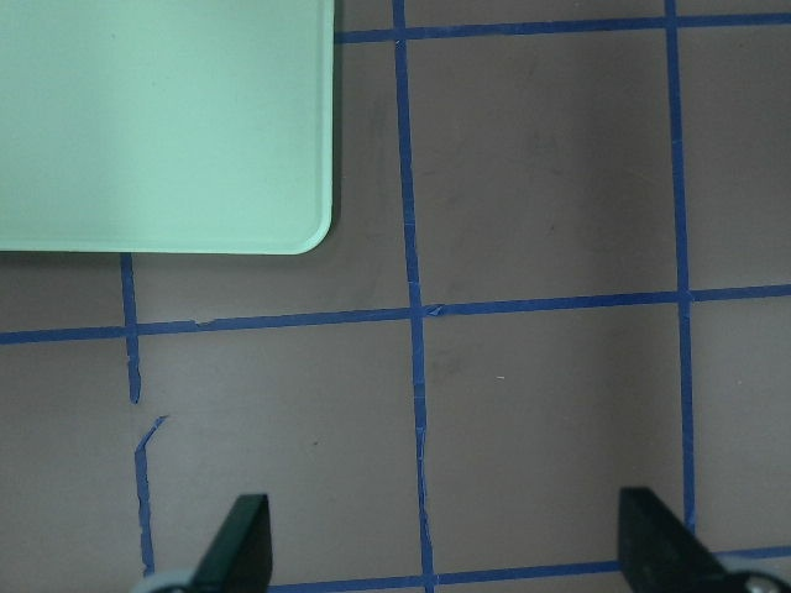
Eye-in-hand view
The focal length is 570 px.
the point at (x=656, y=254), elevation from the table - 0 millimetres.
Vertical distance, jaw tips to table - 341 millimetres.
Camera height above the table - 497 millimetres.
